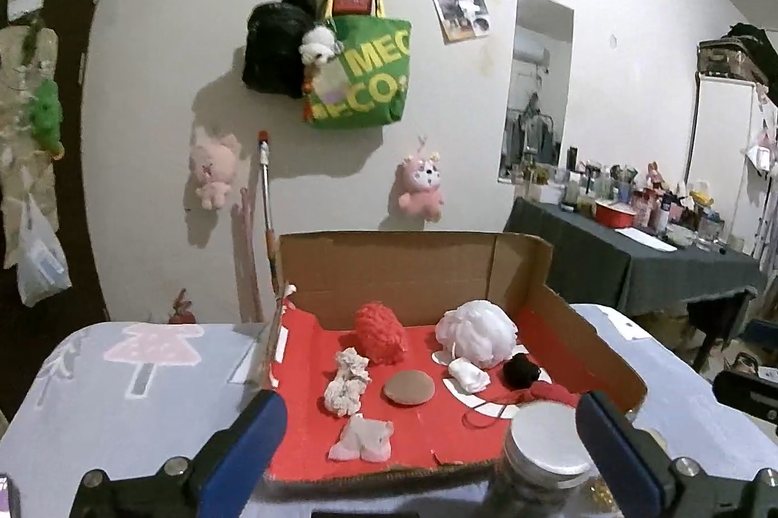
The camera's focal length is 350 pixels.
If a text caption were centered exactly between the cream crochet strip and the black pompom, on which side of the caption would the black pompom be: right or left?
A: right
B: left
A: right
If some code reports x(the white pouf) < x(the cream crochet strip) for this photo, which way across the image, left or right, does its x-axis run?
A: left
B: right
A: left
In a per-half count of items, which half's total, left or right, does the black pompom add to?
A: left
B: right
B: right
